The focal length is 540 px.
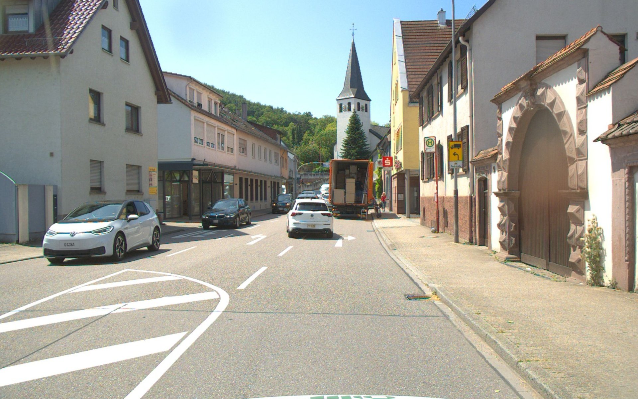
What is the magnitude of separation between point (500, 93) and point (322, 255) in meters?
6.30

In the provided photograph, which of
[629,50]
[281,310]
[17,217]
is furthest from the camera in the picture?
[17,217]

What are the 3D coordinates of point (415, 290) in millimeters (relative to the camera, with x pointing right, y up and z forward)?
(1556, -1521, 9140)

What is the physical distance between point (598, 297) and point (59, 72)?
20.2 meters

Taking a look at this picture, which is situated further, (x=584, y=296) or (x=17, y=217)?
(x=17, y=217)

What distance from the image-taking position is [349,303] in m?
7.89

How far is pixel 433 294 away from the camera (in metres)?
8.77

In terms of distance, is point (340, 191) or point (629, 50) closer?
point (629, 50)

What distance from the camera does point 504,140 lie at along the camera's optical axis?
46.0 feet

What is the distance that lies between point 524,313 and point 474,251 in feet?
28.4

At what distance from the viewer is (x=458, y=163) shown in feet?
56.3

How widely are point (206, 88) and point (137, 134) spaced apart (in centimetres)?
1287

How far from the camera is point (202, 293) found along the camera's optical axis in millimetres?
8513

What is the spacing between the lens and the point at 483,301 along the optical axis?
7.62 meters

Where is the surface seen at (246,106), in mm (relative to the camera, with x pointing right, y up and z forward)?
(-9508, 10459, 65483)

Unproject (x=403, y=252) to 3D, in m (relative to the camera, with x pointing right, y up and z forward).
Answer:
(2.25, -1.53, 15.23)

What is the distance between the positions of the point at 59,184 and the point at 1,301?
1412 centimetres

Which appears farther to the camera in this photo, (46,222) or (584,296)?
(46,222)

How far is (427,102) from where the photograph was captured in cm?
2493

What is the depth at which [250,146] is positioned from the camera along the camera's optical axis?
50.1 meters

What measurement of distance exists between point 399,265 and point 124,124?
60.1 feet

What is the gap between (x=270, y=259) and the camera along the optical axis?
1341 cm

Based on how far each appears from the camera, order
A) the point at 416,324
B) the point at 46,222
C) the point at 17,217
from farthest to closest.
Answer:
the point at 46,222, the point at 17,217, the point at 416,324
